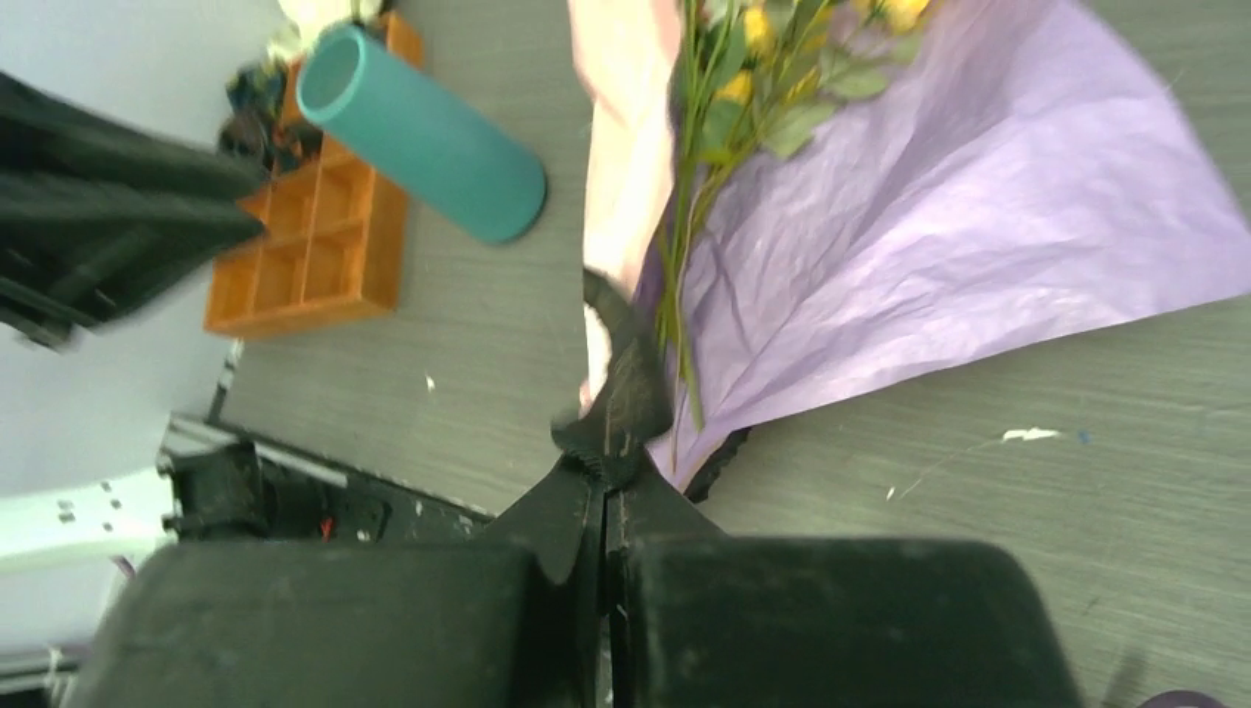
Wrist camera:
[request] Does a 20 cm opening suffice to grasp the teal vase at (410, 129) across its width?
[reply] Yes
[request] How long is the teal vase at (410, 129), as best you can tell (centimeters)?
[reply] 21.7 cm
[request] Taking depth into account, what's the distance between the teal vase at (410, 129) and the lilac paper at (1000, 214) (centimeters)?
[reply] 39.3 cm
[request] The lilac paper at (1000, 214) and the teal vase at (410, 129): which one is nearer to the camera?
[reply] The lilac paper
